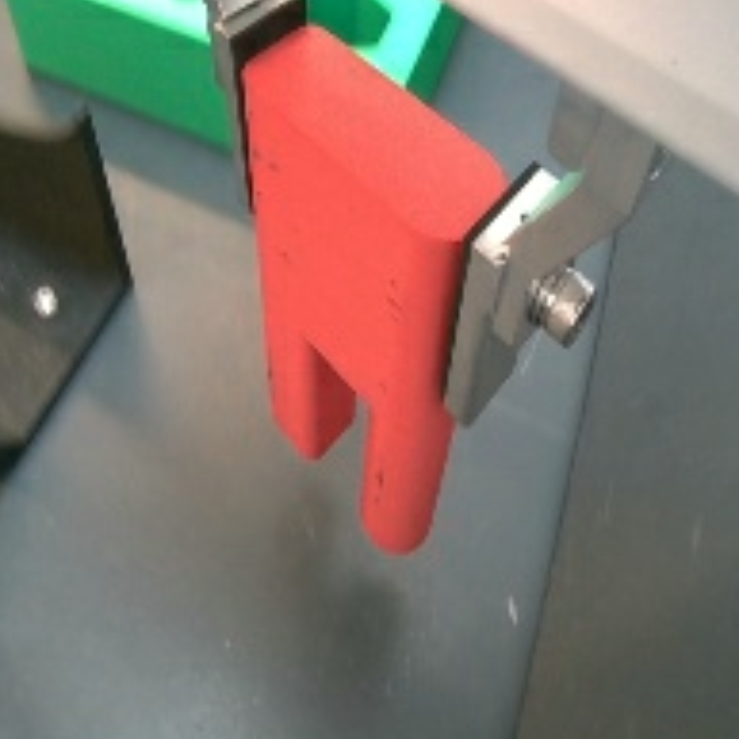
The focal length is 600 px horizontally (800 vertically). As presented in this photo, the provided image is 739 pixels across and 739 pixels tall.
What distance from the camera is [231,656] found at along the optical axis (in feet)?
0.687

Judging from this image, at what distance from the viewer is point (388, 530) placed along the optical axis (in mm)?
189

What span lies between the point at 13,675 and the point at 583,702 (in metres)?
0.192

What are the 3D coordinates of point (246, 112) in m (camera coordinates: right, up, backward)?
(-0.029, 0.045, -0.140)

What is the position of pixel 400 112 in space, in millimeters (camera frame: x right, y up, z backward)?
(6, 41, -128)

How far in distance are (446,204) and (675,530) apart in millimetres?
136

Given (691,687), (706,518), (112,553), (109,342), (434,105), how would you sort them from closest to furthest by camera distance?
(691,687), (706,518), (112,553), (109,342), (434,105)

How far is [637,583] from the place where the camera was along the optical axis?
0.199 meters

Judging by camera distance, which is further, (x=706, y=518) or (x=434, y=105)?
(x=434, y=105)

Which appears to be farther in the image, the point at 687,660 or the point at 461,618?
the point at 461,618

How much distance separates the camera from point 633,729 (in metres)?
0.175

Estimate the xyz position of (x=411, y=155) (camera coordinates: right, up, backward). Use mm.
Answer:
(8, 33, -123)

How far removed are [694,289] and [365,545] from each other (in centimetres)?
15.8

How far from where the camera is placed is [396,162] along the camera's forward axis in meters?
0.121

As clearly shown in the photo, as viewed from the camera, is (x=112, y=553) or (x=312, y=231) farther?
(x=112, y=553)

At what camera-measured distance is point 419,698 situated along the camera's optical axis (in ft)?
0.686

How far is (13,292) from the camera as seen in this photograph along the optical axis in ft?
0.867

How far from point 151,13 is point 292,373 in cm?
19.4

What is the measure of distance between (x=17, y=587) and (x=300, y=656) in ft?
0.352

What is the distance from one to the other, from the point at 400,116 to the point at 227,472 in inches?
5.89

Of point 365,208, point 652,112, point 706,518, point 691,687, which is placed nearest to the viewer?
point 652,112

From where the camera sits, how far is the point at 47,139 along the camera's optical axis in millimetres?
231

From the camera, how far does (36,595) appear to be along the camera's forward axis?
0.696 feet
